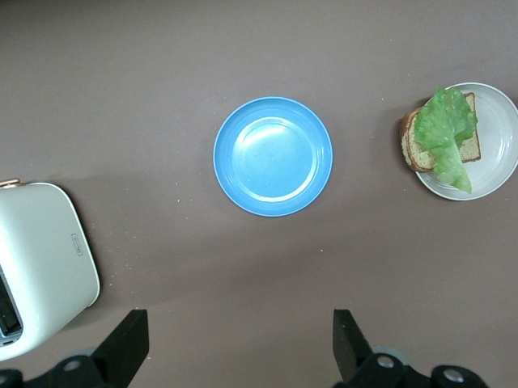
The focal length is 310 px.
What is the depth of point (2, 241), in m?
0.387
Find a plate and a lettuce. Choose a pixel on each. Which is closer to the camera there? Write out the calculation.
Plate: pixel (272, 145), depth ≈ 53.3 cm
Lettuce: pixel (447, 121), depth ≈ 48.1 cm
Compare the depths: 48.1 < 53.3
Answer: lettuce
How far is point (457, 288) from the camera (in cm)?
58.1
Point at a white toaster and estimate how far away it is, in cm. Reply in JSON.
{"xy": [49, 283], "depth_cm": 42.8}
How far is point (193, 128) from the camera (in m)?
0.535
